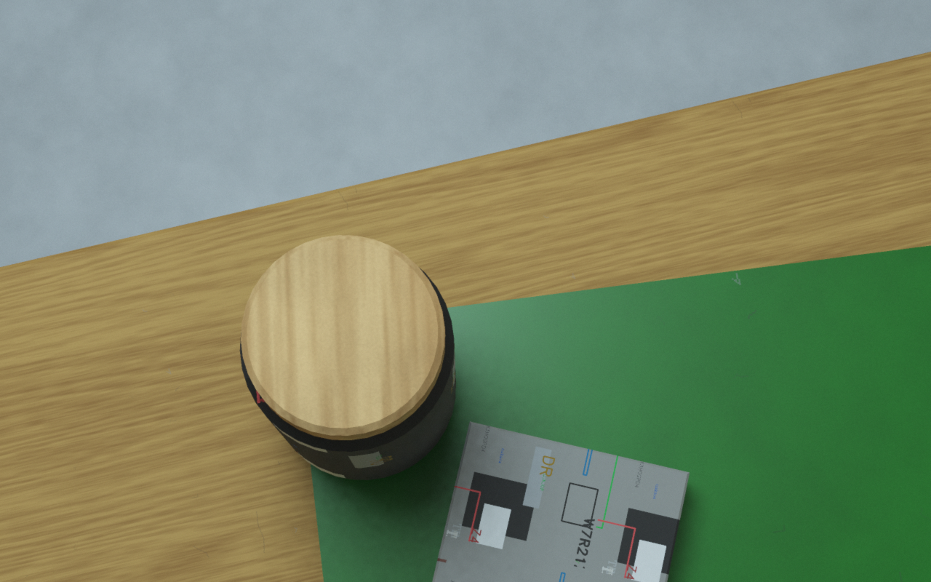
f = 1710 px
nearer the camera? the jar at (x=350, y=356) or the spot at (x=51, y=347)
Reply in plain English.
Looking at the jar at (x=350, y=356) and the spot at (x=51, y=347), the camera sits closer to the jar at (x=350, y=356).
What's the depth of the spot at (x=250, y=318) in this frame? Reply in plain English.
Seen from the camera, the spot at (x=250, y=318) lies at a depth of 50.8 cm.
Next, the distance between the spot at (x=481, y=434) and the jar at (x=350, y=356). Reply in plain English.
The straight-line distance between the spot at (x=481, y=434) and the jar at (x=350, y=356) is 10.1 cm.
